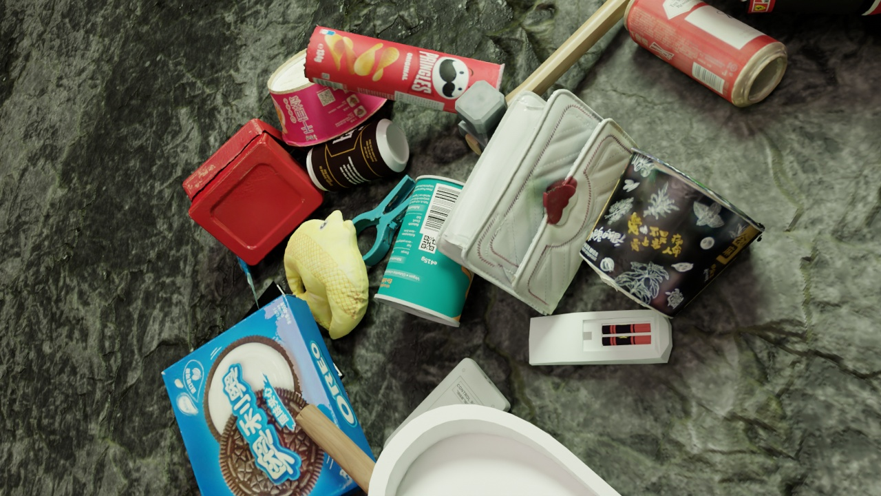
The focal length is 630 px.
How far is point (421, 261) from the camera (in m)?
0.664
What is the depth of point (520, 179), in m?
0.594
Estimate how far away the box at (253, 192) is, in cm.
89.9
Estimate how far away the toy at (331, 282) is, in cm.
80.8
